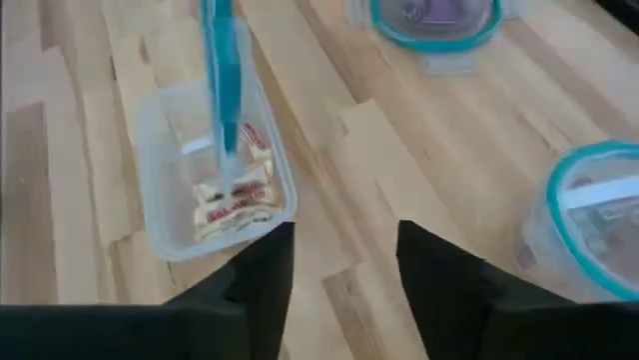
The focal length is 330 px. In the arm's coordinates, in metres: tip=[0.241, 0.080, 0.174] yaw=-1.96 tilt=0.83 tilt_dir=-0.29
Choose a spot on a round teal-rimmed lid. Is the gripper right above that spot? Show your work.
Round teal-rimmed lid: at (624, 150)
Where the gripper would land: (352, 299)
Offset right in the picture ~ 0.179 m
Offset up in the picture ~ 0.079 m
Picture right, in the arm's axes = (cos(yaw), sin(yaw)) = (cos(-1.96), sin(-1.96)) = (-0.379, -0.925)
Picture up, in the arm's axes = (-sin(yaw), cos(yaw)) = (0.925, -0.379)
Move = offset right * picture right + offset up * picture up = 0.179 * (-0.379, -0.925) + 0.079 * (0.925, -0.379) = (0.005, -0.196) m
Goal = tip + move = (0.241, 0.080) + (0.005, -0.196) = (0.246, -0.116) m
Length of the move = sqrt(0.005**2 + (-0.196)**2) = 0.196 m
Lined up (within 0.02 m)? 0.196 >= 0.02, so no
